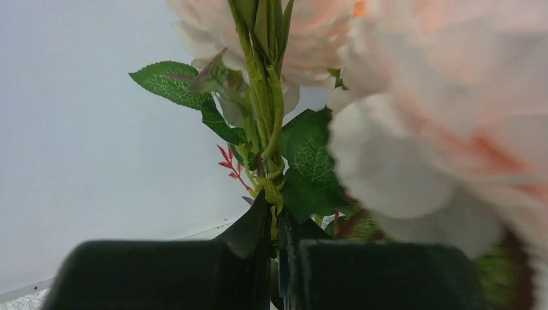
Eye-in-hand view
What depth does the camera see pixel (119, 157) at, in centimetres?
36.9 centimetres
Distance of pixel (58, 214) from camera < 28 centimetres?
no
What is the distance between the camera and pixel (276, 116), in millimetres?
106 millimetres
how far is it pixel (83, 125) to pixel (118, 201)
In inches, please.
5.7 inches
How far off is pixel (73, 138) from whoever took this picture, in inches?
13.2 inches
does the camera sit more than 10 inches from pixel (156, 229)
yes
